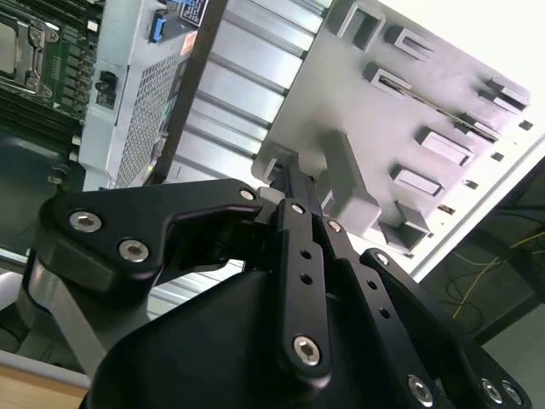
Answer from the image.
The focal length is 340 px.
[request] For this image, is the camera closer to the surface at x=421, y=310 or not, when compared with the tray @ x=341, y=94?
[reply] Yes
